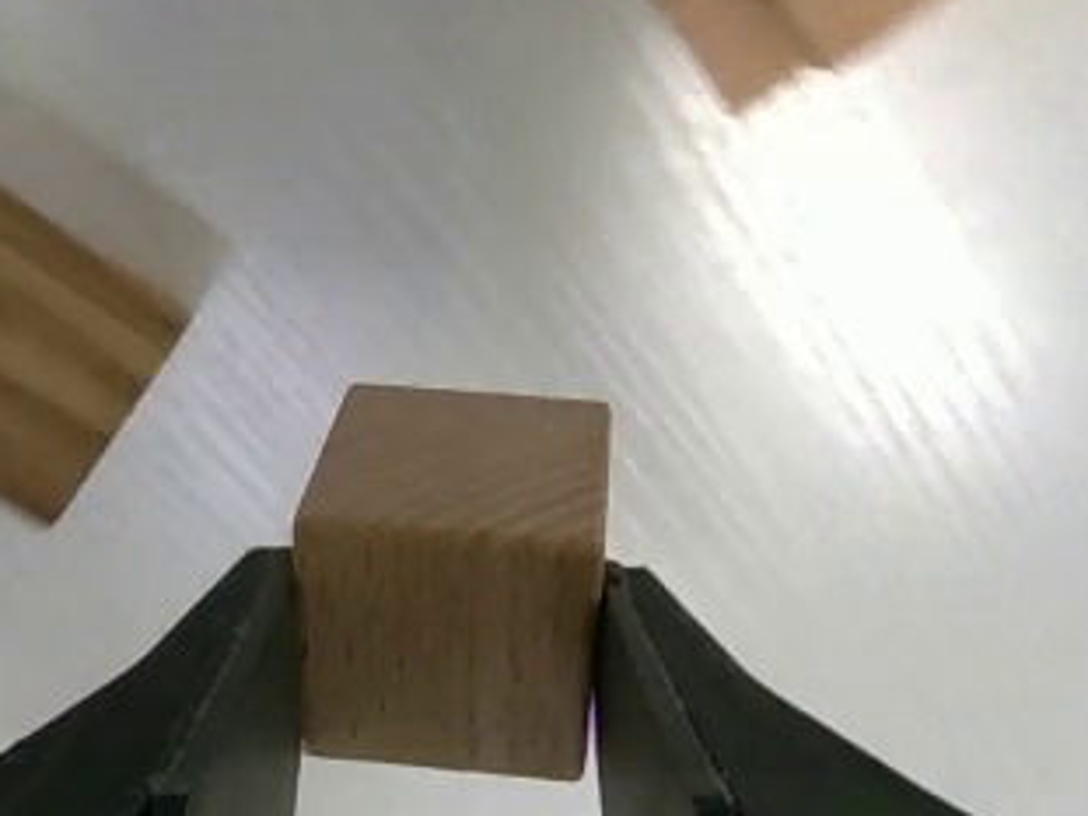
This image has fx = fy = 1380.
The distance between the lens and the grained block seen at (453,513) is thirteen centimetres.
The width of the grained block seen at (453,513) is three centimetres.
